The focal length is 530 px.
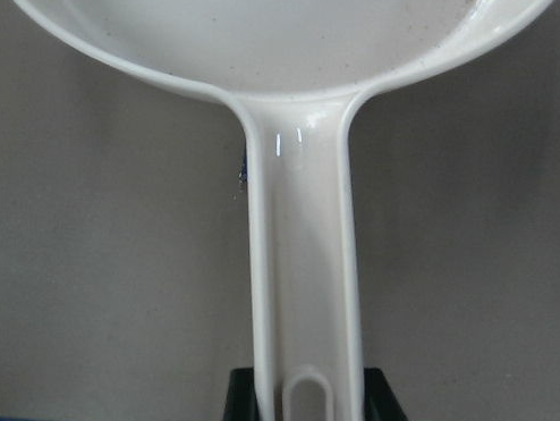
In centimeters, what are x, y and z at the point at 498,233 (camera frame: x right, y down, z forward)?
(10.4, 1.1, 25.4)

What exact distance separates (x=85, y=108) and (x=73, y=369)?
117 millimetres

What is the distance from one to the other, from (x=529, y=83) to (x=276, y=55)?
0.129 meters

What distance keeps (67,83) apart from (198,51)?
0.225ft

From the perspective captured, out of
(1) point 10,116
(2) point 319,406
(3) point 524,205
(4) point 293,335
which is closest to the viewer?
(4) point 293,335

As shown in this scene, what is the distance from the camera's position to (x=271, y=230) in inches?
6.13

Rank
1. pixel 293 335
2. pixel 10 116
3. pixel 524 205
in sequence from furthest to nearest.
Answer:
pixel 524 205, pixel 10 116, pixel 293 335

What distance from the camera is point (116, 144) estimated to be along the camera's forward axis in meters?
0.234

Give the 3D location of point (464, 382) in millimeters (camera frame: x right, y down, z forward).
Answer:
(88, 82, 253)

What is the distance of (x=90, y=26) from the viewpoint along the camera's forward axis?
19.5 cm

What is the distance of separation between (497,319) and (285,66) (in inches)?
6.15

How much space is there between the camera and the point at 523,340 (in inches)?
10.07

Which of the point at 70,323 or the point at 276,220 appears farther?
the point at 70,323

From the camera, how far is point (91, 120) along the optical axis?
0.233 m

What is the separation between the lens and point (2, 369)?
9.08 inches

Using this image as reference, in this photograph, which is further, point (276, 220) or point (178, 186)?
point (178, 186)

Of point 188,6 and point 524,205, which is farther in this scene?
point 524,205

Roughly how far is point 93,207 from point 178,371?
0.084 meters

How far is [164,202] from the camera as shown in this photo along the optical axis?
23.7 centimetres

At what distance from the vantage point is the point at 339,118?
0.158 metres

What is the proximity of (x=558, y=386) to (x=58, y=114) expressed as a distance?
0.268 meters

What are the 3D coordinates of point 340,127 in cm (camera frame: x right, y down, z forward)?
(1.8, -2.5, 15.7)

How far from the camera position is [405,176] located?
24.8 cm
